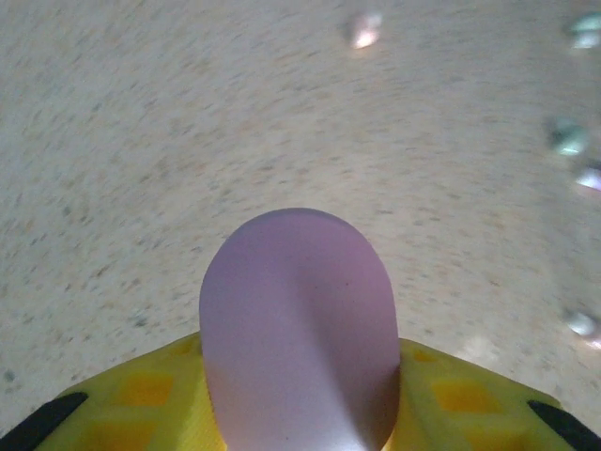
Operator: Distance of the lilac case at <296, 329> from the lens in mm?
Robot: 70 millimetres
Operator: How much is the distance from the spot at <470, 66> to the lilac case at <296, 329> in mm?
Robot: 260 millimetres
Operator: The spot at <193, 391> is how far from the camera in mm?
Robot: 63 millimetres
Operator: I need the actual distance from the spot at <379, 431> to the spot at <145, 34>, not the on-screen one. (in mm)
Robot: 248 millimetres
Operator: Give me the depth of the spot at <470, 66>. (in mm)
Robot: 257 millimetres
Operator: distance from camera to the spot at <145, 34> in mm?
Robot: 225 millimetres
Operator: 100 millimetres: is the spot at <571, 307> farther than that from the camera? Reply YES or NO.
Robot: YES
Operator: For the spot at <379, 431> and the spot at <579, 389>, whose distance to the camera is larger?
Robot: The spot at <579, 389>
